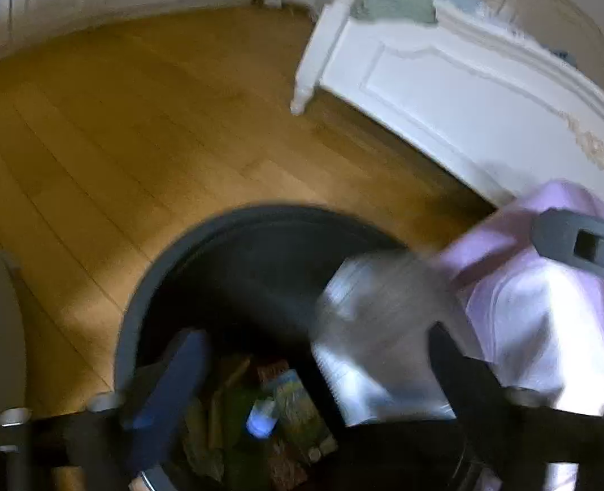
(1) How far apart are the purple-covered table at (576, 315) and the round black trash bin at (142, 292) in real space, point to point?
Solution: ~25.2 centimetres
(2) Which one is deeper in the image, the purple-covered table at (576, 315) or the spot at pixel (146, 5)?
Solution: The spot at pixel (146, 5) sits farther back.
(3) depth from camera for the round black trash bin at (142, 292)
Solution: That's 18.4 centimetres.
